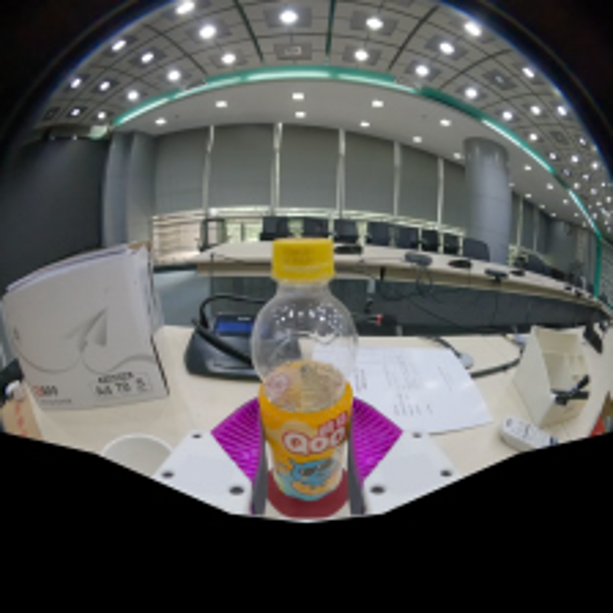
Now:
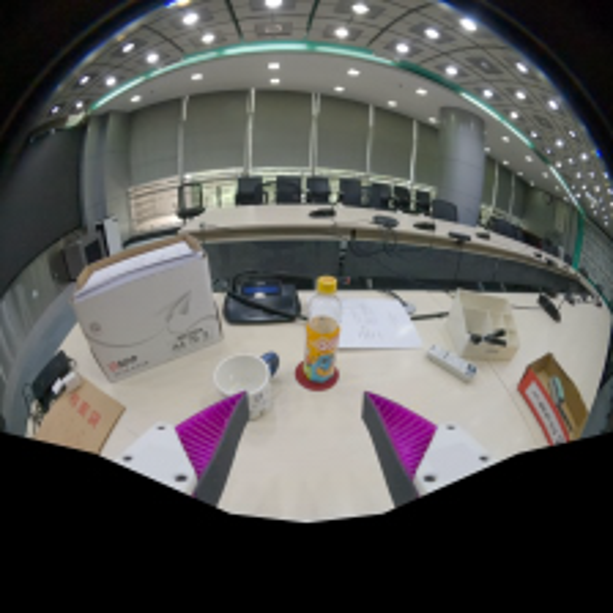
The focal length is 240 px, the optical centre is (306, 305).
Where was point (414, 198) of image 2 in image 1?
[442, 242]
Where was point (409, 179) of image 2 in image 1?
[436, 221]
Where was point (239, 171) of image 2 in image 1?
[265, 209]
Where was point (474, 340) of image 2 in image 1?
[561, 400]
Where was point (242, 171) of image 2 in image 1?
[268, 209]
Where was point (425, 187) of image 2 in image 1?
[453, 229]
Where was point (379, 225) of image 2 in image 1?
[411, 263]
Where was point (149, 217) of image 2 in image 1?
[172, 249]
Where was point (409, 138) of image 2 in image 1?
[435, 177]
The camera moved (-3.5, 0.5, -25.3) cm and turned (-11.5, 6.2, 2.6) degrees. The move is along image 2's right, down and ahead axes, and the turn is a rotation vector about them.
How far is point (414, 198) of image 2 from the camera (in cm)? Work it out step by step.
In image 1: (442, 242)
Lens distortion: too large to triangulate
Estimated depth ≈ 547.8 cm
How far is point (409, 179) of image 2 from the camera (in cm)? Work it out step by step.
In image 1: (436, 221)
Lens distortion: too large to triangulate
Estimated depth ≈ 526.0 cm
